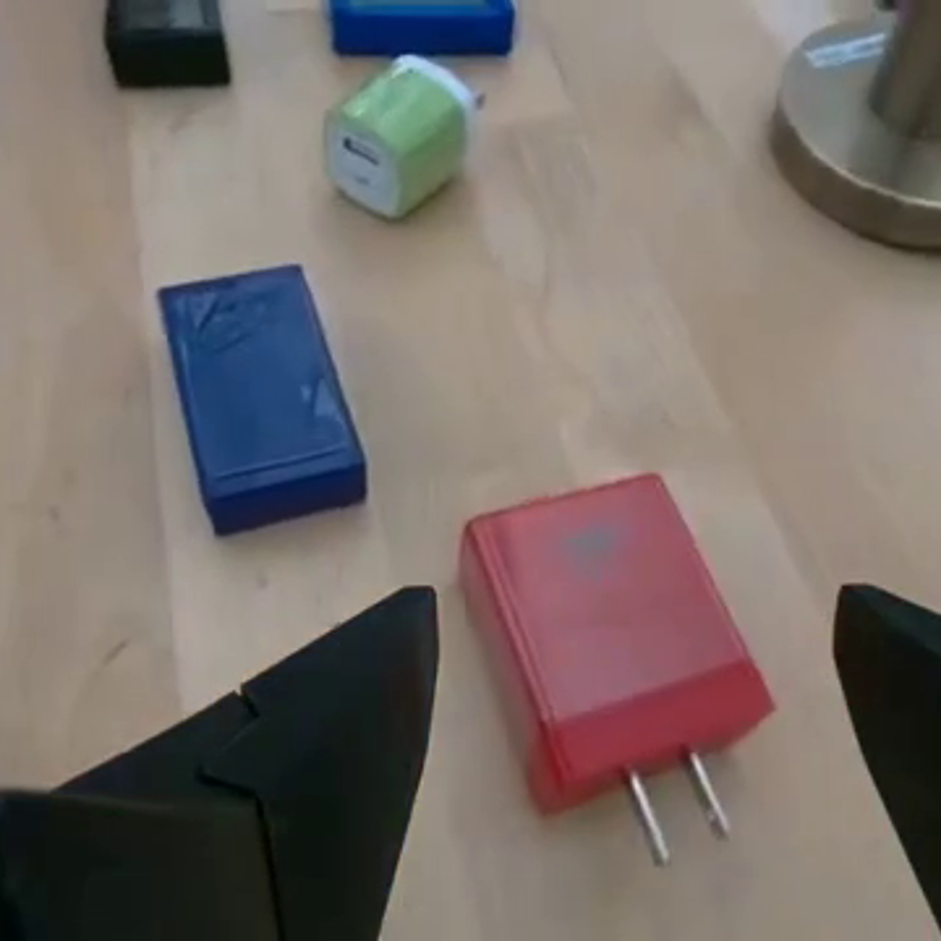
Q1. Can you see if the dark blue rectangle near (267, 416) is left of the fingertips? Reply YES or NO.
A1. YES

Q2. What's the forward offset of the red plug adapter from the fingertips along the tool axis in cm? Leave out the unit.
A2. 3.1

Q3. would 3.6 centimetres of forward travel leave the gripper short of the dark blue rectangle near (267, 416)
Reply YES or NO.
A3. YES

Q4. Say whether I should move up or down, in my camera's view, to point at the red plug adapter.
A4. down

